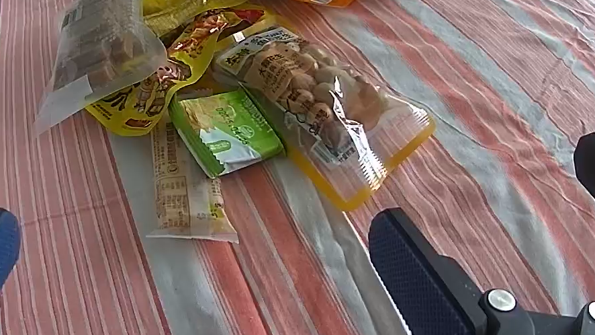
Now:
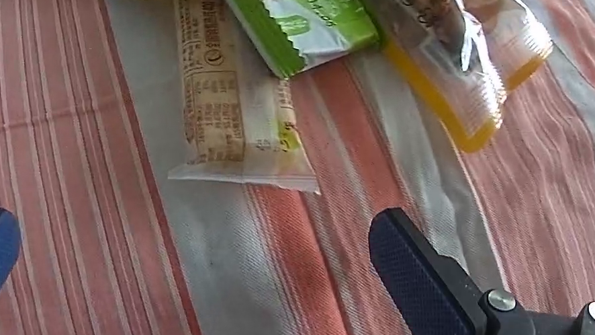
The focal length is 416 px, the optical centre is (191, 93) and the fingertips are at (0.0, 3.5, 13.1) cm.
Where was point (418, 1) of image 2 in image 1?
[309, 118]
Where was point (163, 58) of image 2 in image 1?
[146, 173]
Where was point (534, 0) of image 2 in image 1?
[429, 94]
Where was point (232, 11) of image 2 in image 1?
[183, 141]
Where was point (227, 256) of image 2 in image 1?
[184, 285]
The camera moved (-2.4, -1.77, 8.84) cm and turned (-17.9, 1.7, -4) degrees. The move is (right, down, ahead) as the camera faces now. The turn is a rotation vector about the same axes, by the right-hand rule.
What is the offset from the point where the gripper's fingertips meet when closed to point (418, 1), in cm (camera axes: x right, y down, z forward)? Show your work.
In image 1: (309, 118)
Lens distortion: too large to triangulate
Estimated depth ≈ 13.6 cm
Right of the camera ≈ 8.5 cm
Down from the camera ≈ -3.4 cm
From the fingertips = (right, down, depth) - fingertips = (8.5, -3.4, 13.6) - (0.0, 3.5, 13.1) = (8.5, -6.9, 0.5) cm
If I closed now, would that point be between the fingertips? no
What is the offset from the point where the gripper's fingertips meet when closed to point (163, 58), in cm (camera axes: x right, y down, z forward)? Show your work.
In image 1: (146, 173)
Lens distortion: too large to triangulate
Estimated depth ≈ 15.0 cm
Right of the camera = (x - centre x) * depth / focal length = (163 - 191) * 15.0 / 416 = -1.0 cm
Down from the camera = (y - centre y) * depth / focal length = (58 - 93) * 15.0 / 416 = -1.3 cm
From the fingertips = (right, down, depth) - fingertips = (-1.0, -1.3, 15.0) - (0.0, 3.5, 13.1) = (-1.0, -4.8, 1.9) cm
If I closed now, would that point be between the fingertips? no
